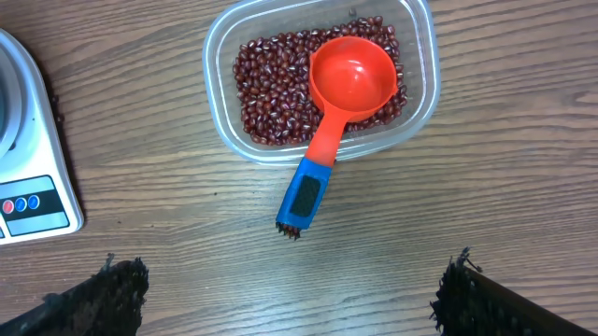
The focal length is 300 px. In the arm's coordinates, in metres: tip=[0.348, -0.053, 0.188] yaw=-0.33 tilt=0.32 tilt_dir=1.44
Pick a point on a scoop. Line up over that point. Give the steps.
Scoop: pixel (351, 70)
Where the gripper would land: (307, 200)
Offset right in the picture: about 0.032 m
Offset up in the picture: about 0.094 m
Picture right, in the arm's axes = (cos(yaw), sin(yaw)) = (cos(-0.33), sin(-0.33)) = (0.946, -0.324)
Picture up, in the arm's axes = (-sin(yaw), cos(yaw)) = (0.324, 0.946)
Move = offset right * picture right + offset up * picture up = 0.032 * (0.946, -0.324) + 0.094 * (0.324, 0.946) = (0.061, 0.079) m
Goal = tip + move = (0.348, -0.053) + (0.061, 0.079) = (0.409, 0.026) m
Length of the move = sqrt(0.061^2 + 0.079^2) = 0.100 m
Already lined up (within 0.02 m)? 0.100 >= 0.02, so no
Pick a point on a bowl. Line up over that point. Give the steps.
Bowl: pixel (258, 18)
Where the gripper would land: (307, 200)
Offset right in the picture: about -0.037 m
Offset up in the picture: about 0.126 m
Picture right, in the arm's axes = (cos(yaw), sin(yaw)) = (cos(-0.33), sin(-0.33)) = (0.946, -0.324)
Picture up, in the arm's axes = (-sin(yaw), cos(yaw)) = (0.324, 0.946)
Move = offset right * picture right + offset up * picture up = -0.037 * (0.946, -0.324) + 0.126 * (0.324, 0.946) = (0.006, 0.131) m
Goal = tip + move = (0.348, -0.053) + (0.006, 0.131) = (0.354, 0.078) m
Length of the move = sqrt(0.006^2 + 0.131^2) = 0.131 m
Already lined up (within 0.02 m)? 0.131 >= 0.02, so no
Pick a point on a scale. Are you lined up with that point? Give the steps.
Scale: pixel (40, 210)
Where the gripper would land: (307, 200)
Offset right in the picture: about -0.269 m
Offset up in the picture: about -0.034 m
Picture right, in the arm's axes = (cos(yaw), sin(yaw)) = (cos(-0.33), sin(-0.33)) = (0.946, -0.324)
Picture up, in the arm's axes = (-sin(yaw), cos(yaw)) = (0.324, 0.946)
Move = offset right * picture right + offset up * picture up = -0.269 * (0.946, -0.324) + (-0.034) * (0.324, 0.946) = (-0.265, 0.055) m
Goal = tip + move = (0.348, -0.053) + (-0.265, 0.055) = (0.083, 0.002) m
Length of the move = sqrt((-0.265)^2 + 0.055^2) = 0.271 m
Lined up (within 0.02 m)? 0.271 >= 0.02, so no
